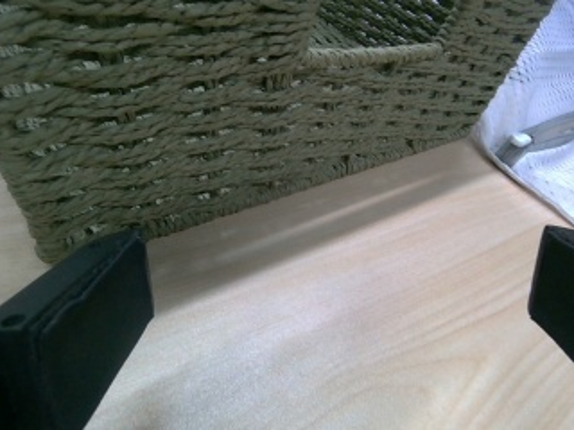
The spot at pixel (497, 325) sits 17.2 cm from the camera.
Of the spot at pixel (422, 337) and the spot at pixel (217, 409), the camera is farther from the spot at pixel (422, 337).
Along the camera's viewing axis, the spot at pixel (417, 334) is 16.1 cm out.
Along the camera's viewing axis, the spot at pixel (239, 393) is 13.2 cm out.
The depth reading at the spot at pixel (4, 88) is 9.1 cm.
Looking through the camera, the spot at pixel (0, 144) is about 10.0 cm away.
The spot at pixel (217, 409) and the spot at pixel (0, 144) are 9.9 cm apart.
